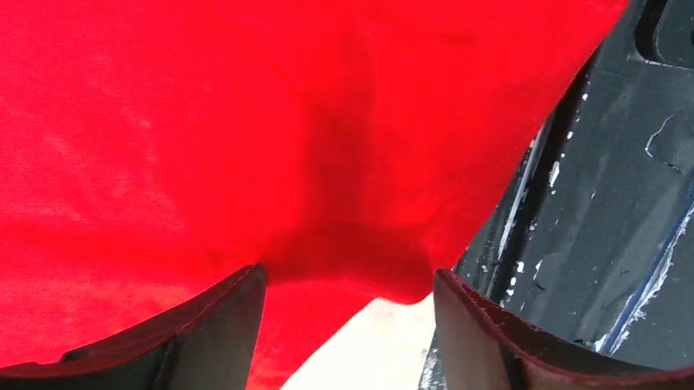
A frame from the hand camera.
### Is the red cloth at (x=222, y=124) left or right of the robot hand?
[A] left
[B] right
A

